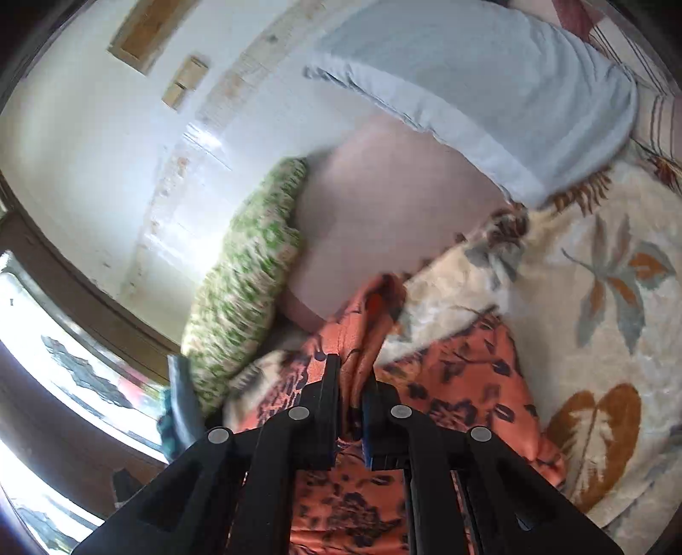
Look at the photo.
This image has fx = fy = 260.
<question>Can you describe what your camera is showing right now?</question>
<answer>My black gripper is at a reddish-orange floral cloth lying on a leaf-patterned cover, with several pillows and a white wall behind it.</answer>
<question>Distance of the spot at pixel (481, 214) from the lens? Report lengths in centimetres. Just the number.</question>
<answer>38.2</answer>
<question>which is deeper the spot at pixel (431, 81) or the spot at pixel (216, 105)</question>
<answer>spot at pixel (216, 105)</answer>
<question>Compute the depth of the garment at (460, 376) in camera coordinates. Report lengths in centimetres. Just the number.</question>
<answer>24.4</answer>
<question>Less than 21 cm from the camera: is that where the point at (384, 214) is? Return a boolean.</question>
<answer>false</answer>
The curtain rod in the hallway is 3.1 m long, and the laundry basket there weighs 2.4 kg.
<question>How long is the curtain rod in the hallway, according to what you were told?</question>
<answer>The curtain rod in the hallway is 3.1 m long.</answer>
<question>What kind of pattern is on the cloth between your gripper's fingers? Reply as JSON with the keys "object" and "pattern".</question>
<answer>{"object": "cloth", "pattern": "dark floral print"}</answer>
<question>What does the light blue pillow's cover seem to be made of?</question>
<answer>Woven fabric</answer>
